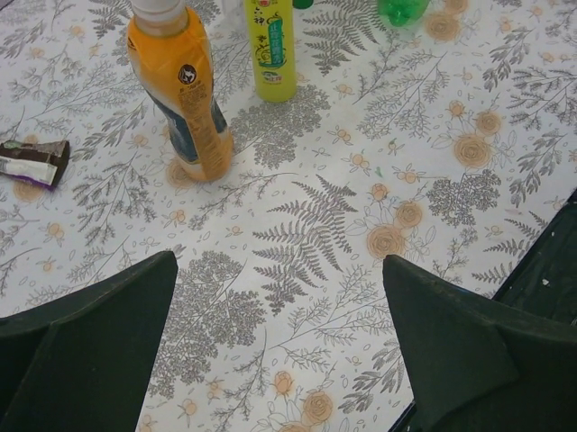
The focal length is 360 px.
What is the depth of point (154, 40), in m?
0.23
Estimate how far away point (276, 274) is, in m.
0.37
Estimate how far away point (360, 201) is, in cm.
38.5
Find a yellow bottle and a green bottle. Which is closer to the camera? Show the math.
Yellow bottle: pixel (269, 17), depth ≈ 30.3 cm
Green bottle: pixel (406, 15), depth ≈ 42.9 cm
Compare the depths: 30.3 < 42.9
Closer: yellow bottle
